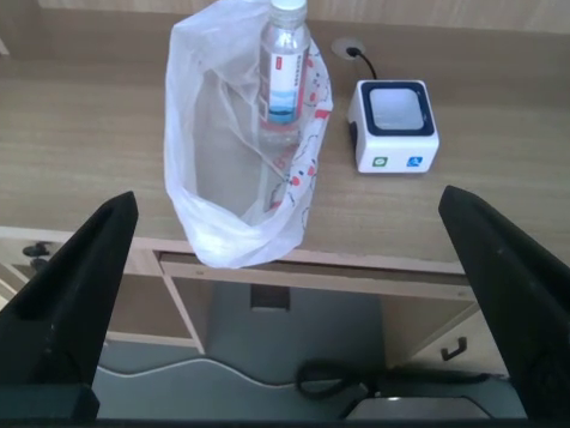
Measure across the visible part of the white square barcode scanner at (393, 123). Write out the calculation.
Physical span ~ 12.1 cm
Opposite edges: (393, 80), (393, 172)
Span in pixels = 172 - 80 = 92 px
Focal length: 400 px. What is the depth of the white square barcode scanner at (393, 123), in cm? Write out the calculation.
Depth = focal length * physical span / span in pixels = 400 * 12.1 / 92 = 52.6 cm
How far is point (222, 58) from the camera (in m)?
0.571
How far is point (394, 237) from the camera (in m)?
0.475
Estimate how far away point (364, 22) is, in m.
0.713
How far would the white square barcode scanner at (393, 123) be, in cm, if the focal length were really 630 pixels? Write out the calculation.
Depth = focal length * physical span / span in pixels = 630 * 12.1 / 92 = 82.9 cm
